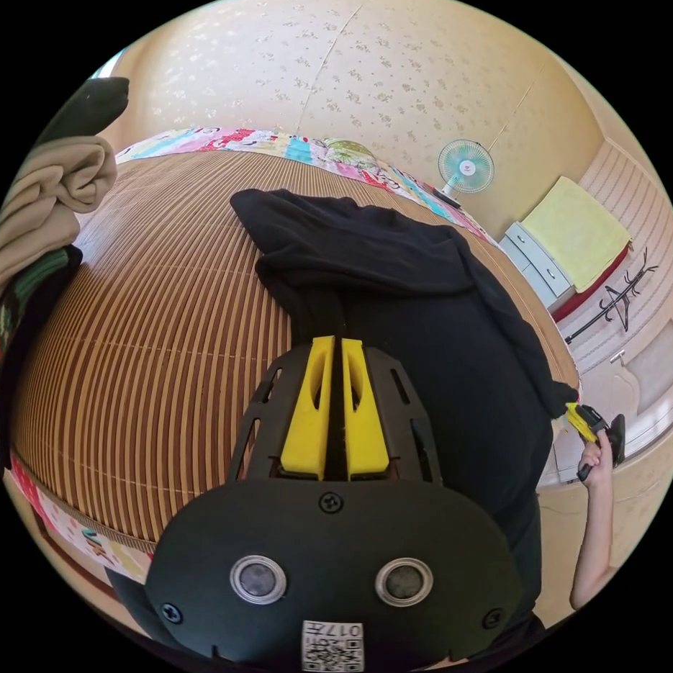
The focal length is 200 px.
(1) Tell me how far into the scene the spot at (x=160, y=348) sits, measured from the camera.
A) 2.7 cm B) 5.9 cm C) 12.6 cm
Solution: C
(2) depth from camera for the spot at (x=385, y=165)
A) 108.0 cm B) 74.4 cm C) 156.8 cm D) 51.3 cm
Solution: A
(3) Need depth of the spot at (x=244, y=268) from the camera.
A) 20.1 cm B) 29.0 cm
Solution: A
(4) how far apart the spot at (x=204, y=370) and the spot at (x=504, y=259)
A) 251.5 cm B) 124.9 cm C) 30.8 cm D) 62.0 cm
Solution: B
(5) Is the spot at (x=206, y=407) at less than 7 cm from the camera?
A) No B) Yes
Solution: A
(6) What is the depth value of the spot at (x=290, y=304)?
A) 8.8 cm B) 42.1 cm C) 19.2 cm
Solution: C
